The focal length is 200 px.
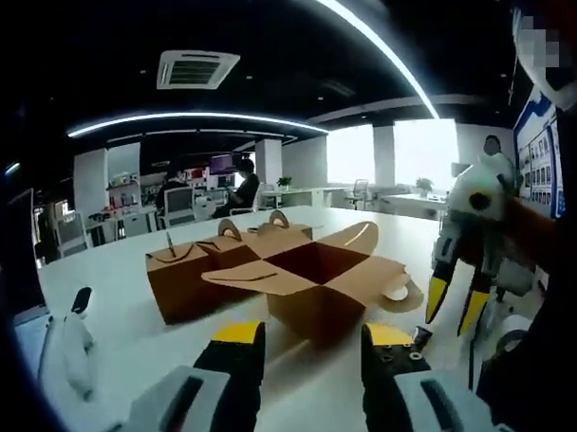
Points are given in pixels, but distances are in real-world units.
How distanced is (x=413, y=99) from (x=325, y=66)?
6.261 feet

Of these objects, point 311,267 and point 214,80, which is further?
point 214,80

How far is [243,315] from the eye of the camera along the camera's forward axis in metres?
0.246

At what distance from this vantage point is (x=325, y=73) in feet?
8.165

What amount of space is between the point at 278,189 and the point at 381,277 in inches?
163.52

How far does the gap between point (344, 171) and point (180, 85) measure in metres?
4.203

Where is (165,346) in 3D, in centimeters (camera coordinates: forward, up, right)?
(17.3, -15.2, -15.8)

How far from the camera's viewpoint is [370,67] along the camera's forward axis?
2190 mm

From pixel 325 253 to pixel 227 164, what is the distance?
10.567 ft

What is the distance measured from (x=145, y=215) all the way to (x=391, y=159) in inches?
192.47

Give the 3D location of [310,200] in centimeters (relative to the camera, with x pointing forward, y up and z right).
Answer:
(429.3, 33.8, 47.7)

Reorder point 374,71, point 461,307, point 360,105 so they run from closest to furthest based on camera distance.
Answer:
point 461,307 < point 374,71 < point 360,105

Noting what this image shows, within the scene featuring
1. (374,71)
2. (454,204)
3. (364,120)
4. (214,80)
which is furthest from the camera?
(364,120)

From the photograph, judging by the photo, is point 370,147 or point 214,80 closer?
point 214,80

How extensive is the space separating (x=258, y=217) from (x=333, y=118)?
4.264 metres

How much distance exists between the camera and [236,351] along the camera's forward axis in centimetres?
7.0

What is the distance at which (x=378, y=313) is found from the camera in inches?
8.91

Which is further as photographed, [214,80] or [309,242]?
[214,80]

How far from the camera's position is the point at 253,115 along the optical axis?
3896 mm

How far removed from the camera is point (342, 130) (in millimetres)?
4818

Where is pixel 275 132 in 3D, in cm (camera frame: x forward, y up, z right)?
(530.4, 236.9, -39.8)

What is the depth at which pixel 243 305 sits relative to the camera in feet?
0.892

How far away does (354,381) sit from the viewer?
0.128 m
